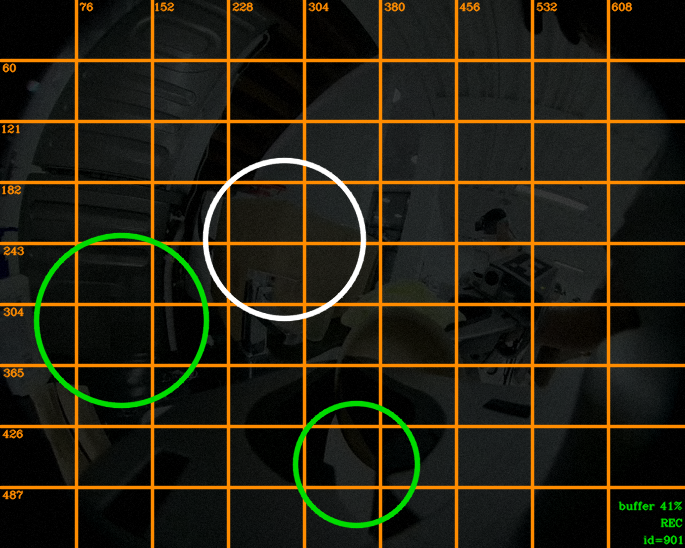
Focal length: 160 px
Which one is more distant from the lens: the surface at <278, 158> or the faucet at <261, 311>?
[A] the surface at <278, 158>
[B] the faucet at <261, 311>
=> [A] the surface at <278, 158>
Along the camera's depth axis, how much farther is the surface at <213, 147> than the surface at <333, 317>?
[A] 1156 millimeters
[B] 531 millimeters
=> [B] 531 millimeters
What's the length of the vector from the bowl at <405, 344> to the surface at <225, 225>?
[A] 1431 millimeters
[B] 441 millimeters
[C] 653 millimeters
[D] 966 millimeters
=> [C] 653 millimeters
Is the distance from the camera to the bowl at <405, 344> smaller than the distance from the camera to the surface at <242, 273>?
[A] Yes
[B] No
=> [A] Yes
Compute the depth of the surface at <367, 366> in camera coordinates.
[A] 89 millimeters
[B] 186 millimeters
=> [A] 89 millimeters
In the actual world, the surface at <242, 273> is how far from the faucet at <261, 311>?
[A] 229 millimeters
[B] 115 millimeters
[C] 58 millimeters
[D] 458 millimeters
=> [A] 229 millimeters
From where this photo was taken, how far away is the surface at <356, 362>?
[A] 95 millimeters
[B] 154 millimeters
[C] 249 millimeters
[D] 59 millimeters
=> [A] 95 millimeters
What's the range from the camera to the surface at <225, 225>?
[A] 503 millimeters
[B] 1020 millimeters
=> [A] 503 millimeters
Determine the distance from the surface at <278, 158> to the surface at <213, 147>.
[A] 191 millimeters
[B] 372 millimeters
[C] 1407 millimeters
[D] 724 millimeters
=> [D] 724 millimeters
